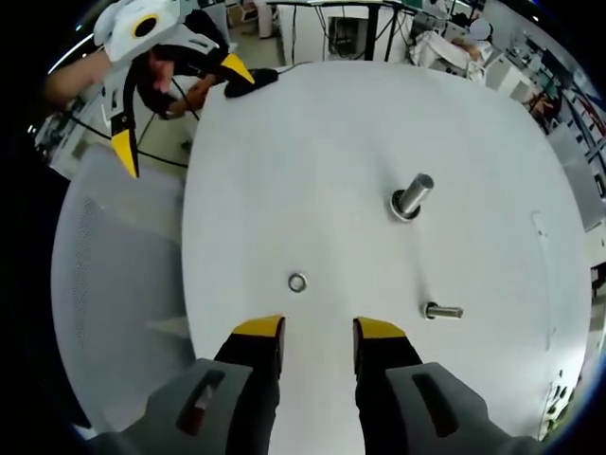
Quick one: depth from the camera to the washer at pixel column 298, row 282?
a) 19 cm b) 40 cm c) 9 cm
a) 19 cm
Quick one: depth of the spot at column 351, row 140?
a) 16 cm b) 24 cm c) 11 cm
b) 24 cm
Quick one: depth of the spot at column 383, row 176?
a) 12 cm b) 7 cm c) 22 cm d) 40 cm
c) 22 cm
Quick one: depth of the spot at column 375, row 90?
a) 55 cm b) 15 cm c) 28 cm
c) 28 cm
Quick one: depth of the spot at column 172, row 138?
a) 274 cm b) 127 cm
b) 127 cm
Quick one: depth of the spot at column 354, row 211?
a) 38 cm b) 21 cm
b) 21 cm
